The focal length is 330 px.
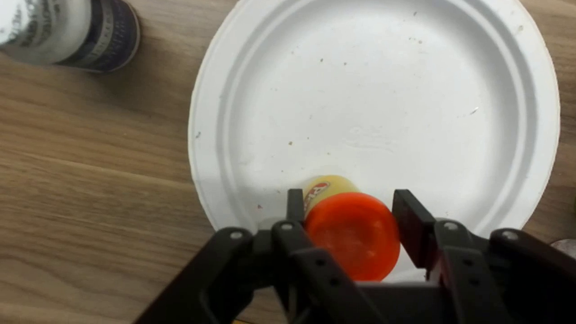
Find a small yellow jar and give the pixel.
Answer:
[353,239]

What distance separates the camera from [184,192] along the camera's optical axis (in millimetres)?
212

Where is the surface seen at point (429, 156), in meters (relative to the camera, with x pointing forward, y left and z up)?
(0.216, -0.092, 0.005)

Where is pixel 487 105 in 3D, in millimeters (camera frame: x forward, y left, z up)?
(208, -124, 37)

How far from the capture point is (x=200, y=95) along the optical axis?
0.182 m

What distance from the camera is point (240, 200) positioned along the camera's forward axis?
0.671ft

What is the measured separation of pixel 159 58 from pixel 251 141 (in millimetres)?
72

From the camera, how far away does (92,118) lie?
7.85 inches

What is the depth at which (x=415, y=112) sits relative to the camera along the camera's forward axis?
20.9 centimetres

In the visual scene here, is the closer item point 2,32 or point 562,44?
point 2,32

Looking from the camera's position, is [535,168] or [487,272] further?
[535,168]

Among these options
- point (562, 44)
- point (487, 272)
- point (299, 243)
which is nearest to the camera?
point (487, 272)

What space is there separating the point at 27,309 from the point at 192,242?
12.1cm

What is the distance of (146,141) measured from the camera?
204 millimetres

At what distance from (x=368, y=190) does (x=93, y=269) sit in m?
0.190

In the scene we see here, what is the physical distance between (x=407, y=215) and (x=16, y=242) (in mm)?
239

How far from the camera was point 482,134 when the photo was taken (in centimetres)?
21.4

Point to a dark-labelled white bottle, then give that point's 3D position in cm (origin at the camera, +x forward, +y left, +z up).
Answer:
[103,36], at (15.1, 8.5, 5.8)

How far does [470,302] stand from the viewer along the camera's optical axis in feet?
0.257
